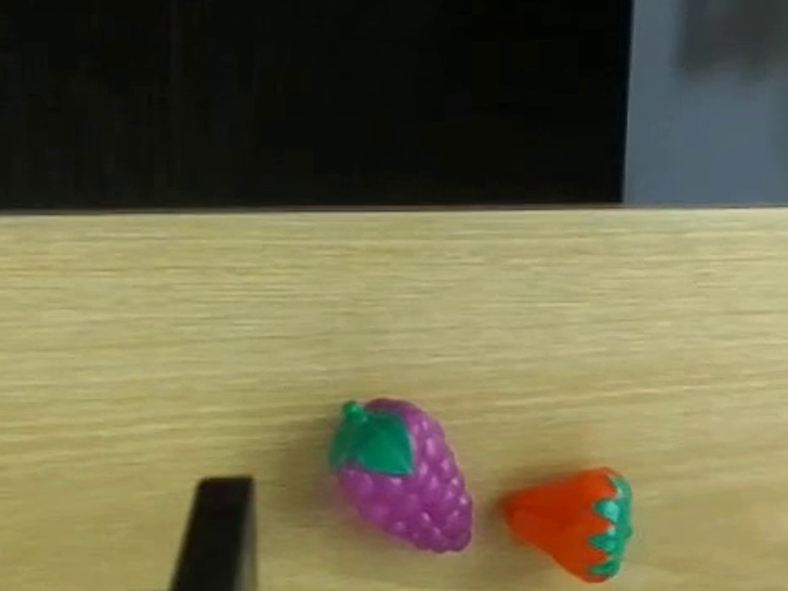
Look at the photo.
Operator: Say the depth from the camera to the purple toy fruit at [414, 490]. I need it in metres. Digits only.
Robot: 0.464
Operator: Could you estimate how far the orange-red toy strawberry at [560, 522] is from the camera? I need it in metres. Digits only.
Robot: 0.484
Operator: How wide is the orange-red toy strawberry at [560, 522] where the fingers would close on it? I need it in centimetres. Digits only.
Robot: 5.1
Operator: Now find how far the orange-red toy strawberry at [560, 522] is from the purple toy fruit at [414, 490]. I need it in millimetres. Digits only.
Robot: 64
